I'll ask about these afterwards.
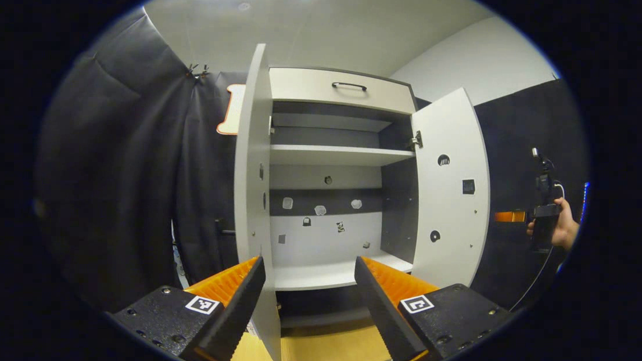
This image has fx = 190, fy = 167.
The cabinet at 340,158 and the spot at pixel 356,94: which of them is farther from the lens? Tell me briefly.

The farther one is the cabinet at 340,158.

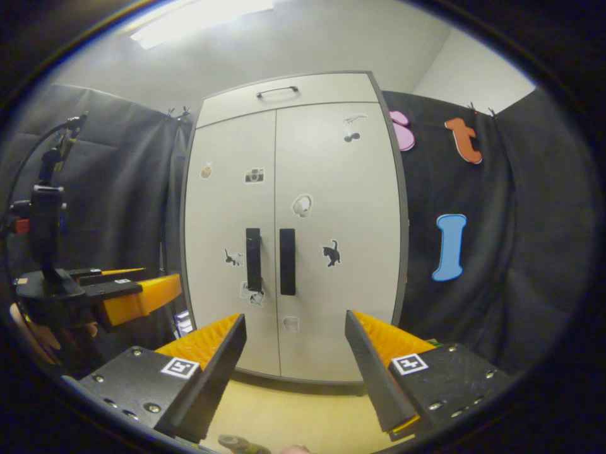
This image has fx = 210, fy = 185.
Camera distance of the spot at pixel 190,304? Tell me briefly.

The depth is 18.7in.

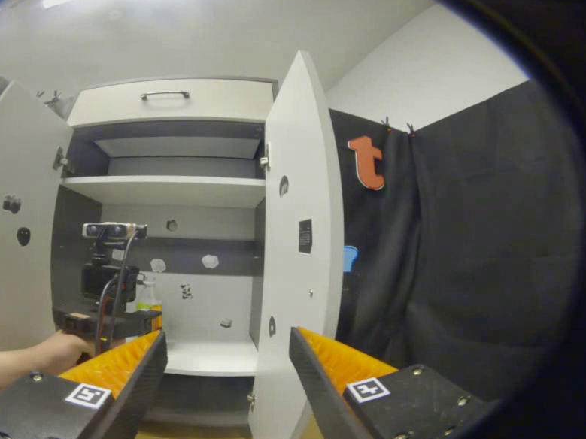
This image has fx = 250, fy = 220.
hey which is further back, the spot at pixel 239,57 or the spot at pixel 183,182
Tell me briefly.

The spot at pixel 239,57, it's more distant.

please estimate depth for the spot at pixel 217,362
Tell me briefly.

Maybe 17.5in.

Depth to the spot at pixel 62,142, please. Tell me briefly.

Looks like 12.3in.

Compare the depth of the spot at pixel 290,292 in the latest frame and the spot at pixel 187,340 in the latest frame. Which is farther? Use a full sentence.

That would be the spot at pixel 187,340 in the latest frame.

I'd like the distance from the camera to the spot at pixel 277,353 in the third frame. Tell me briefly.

Around 12.6in.

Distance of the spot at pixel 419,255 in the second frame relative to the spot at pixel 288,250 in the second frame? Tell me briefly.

Straight line: 22.8in.

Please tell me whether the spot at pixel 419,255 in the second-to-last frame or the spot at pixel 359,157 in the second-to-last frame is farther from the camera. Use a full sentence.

The spot at pixel 419,255 in the second-to-last frame is the more distant one.

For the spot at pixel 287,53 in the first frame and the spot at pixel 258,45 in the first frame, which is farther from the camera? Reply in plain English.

Looks like the spot at pixel 287,53 in the first frame.

